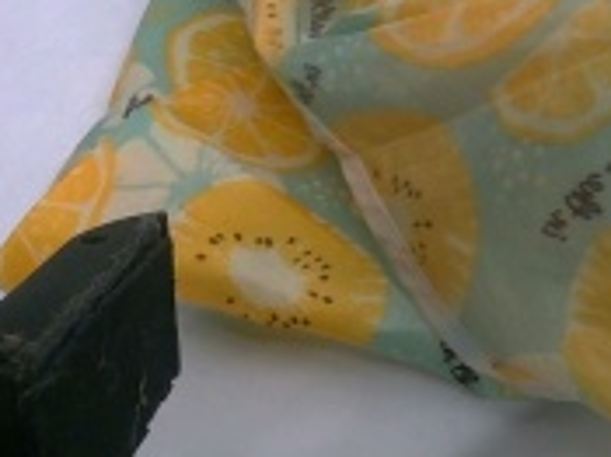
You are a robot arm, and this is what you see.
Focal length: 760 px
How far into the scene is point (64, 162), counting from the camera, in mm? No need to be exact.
200
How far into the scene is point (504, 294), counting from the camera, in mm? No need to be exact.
135
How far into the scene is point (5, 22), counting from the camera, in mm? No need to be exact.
226
